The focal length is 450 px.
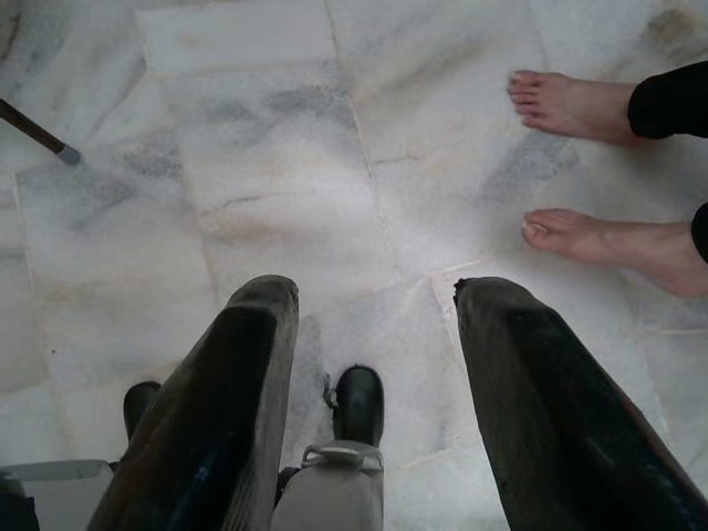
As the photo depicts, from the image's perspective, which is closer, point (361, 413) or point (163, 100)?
point (361, 413)

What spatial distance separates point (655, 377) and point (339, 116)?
613mm

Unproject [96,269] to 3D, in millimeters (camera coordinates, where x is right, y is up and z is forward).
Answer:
(-388, -13, 676)

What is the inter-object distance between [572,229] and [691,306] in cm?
27.3

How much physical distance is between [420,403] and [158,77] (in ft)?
2.123

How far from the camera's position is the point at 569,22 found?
2.335 ft

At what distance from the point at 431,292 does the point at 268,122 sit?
364mm

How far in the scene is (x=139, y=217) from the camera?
2.244 feet

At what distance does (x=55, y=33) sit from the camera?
0.729 meters

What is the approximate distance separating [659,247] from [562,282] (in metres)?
0.164

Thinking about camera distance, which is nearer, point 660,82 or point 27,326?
point 660,82

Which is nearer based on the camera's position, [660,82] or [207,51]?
[660,82]

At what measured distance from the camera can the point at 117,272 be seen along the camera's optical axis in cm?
67.4

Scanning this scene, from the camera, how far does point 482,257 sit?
66.7 centimetres

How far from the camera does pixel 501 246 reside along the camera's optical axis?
0.670m

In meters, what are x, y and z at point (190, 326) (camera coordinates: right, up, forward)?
(-0.240, -0.098, 0.661)

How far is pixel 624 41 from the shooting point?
707mm

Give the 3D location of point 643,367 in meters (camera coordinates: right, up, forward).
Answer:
(0.427, -0.157, 0.652)

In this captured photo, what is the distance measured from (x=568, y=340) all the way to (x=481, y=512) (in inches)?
26.27

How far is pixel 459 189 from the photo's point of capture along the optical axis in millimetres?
680

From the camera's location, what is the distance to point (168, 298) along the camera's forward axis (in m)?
0.667
